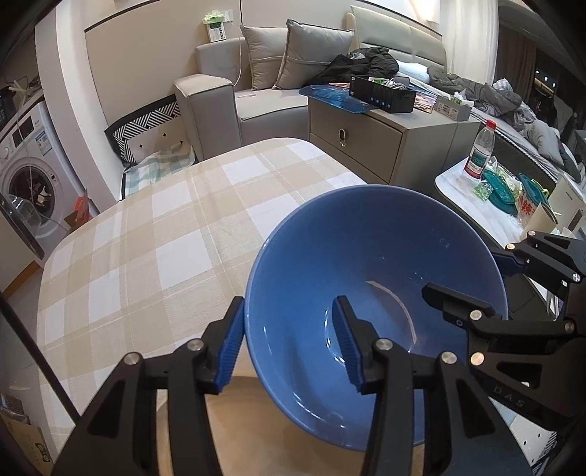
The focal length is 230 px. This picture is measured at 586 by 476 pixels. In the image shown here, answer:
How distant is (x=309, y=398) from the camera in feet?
0.35

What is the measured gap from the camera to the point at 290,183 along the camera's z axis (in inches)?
14.61

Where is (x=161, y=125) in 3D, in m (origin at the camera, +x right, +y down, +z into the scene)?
(-0.897, -0.816, 1.203)

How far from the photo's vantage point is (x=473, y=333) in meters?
0.07

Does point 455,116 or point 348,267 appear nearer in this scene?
point 348,267

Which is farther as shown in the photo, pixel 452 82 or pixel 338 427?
pixel 452 82

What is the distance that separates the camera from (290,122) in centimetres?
93.4

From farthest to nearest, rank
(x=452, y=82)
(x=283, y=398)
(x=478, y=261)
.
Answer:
(x=452, y=82) > (x=478, y=261) > (x=283, y=398)

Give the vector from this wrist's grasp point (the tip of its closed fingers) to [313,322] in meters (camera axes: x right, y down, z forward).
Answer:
(0.016, 0.022, 0.024)

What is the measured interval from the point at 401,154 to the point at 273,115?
616 mm

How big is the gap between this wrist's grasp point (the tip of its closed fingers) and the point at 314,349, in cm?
4.3

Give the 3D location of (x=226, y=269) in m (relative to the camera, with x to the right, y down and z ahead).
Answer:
(-0.080, 0.032, 0.270)

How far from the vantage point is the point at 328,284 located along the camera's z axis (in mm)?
170

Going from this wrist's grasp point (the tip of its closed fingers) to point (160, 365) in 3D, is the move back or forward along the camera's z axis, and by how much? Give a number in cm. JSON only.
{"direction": "back", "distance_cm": 6.6}

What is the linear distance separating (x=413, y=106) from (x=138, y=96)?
154.0 centimetres

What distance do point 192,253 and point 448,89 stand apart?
2.04 meters

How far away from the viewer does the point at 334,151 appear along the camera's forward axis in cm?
74.3

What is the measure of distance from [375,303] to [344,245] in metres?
0.06

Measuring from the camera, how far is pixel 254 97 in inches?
39.77

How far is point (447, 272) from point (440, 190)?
485 millimetres

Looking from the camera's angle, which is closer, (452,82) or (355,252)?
(355,252)

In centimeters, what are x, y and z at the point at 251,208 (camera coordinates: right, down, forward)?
(-6.1, -5.3, 33.5)

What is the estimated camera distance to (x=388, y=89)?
457mm

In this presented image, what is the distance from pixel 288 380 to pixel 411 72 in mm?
2095

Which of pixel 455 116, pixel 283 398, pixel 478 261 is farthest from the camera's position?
pixel 455 116

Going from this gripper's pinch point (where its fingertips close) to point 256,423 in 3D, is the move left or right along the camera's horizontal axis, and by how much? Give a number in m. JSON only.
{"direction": "left", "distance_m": 0.031}

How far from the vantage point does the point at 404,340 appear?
0.16 meters
